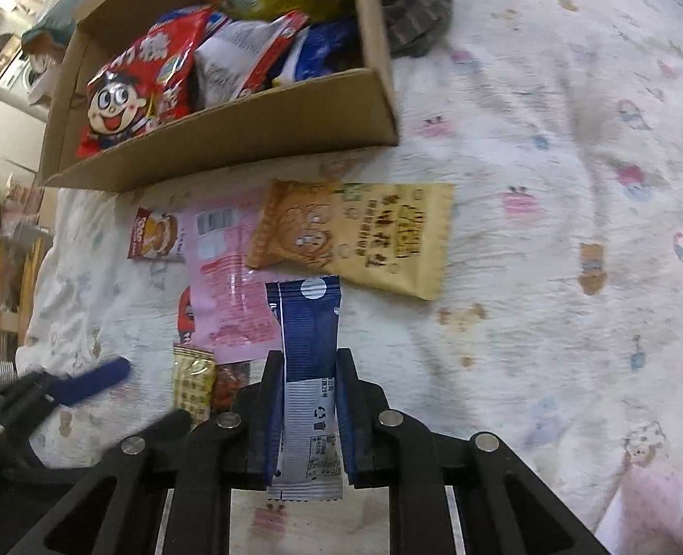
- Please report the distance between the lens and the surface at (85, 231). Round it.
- The distance from the camera to the surface at (85, 231) is 24 cm.
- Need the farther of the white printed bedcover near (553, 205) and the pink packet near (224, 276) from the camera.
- Seen from the camera, of the white printed bedcover near (553, 205) and the pink packet near (224, 276) the further one is the pink packet.
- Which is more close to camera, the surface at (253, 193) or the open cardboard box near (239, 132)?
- Of the two, the surface at (253, 193) and the open cardboard box near (239, 132), the one nearest the camera is the open cardboard box near (239, 132).
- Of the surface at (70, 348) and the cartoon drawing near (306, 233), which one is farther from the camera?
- From the camera's viewpoint, the farther of the cartoon drawing near (306, 233) and the surface at (70, 348) is the surface at (70, 348).
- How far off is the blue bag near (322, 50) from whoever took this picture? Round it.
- Looking through the camera, the blue bag near (322, 50) is about 16 cm away.
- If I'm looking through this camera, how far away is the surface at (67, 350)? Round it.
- The distance from the camera to the surface at (67, 350) is 23 cm.
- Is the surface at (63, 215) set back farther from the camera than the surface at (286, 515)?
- yes
